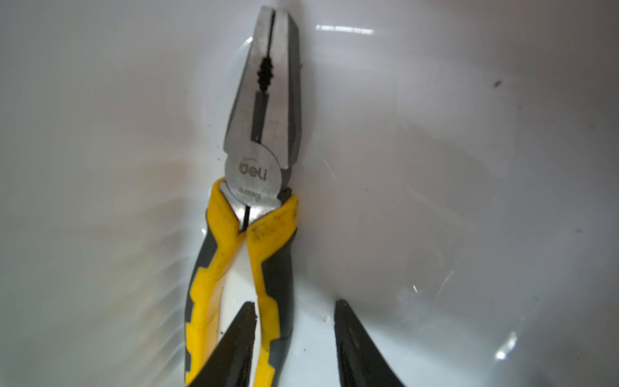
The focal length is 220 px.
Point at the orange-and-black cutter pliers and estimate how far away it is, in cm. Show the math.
Pixel: (252, 203)
Endpoints: (210, 195), (297, 198)
Apparent span = √((297 − 210)² + (198 − 195)²) = 87 px
True span ≈ 3.0 cm
Depth = focal length × true span ÷ apparent span = 220 × 3.0 ÷ 87 = 7.6 cm
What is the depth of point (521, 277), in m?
0.071
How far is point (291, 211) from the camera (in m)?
0.075
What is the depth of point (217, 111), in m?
0.076
